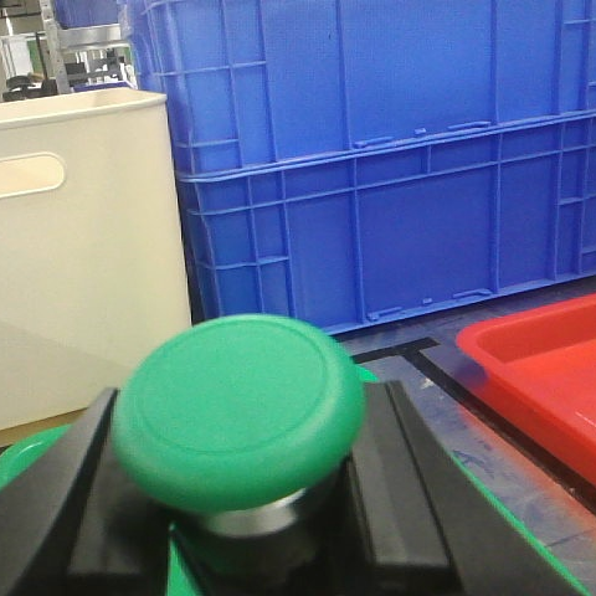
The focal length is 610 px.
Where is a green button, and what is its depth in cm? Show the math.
Position in the image: (239, 412)
Edge pixels: (121, 460), (353, 364)
Span in pixels = √((353 - 121)² + (460 - 364)²) = 251 px
Physical span ≈ 3.6 cm
Distance = focal length × physical span / span in pixels = 610 × 3.6 / 251 = 8.7 cm
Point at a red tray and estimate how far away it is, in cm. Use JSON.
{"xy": [573, 366], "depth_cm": 46.5}
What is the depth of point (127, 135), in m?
0.432
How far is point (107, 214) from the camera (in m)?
0.444
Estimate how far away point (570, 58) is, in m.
0.545
